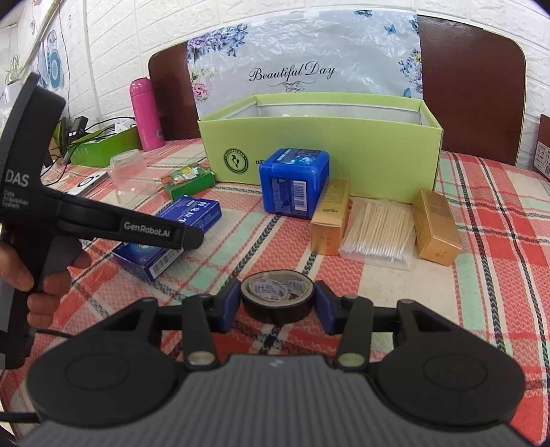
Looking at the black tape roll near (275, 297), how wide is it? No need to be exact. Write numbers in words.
Four centimetres.
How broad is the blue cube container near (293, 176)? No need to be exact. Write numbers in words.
Six centimetres.
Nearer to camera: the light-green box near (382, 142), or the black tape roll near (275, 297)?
The black tape roll.
